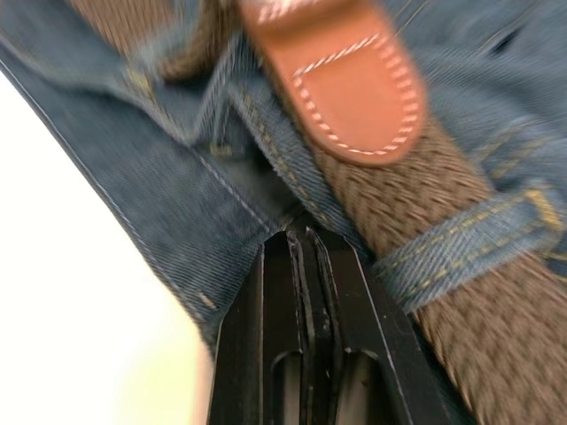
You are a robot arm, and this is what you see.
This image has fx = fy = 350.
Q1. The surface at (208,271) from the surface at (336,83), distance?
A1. 5.9 centimeters

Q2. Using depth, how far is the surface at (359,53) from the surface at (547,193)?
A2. 5.8 centimeters

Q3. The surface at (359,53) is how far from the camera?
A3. 8.6 centimeters

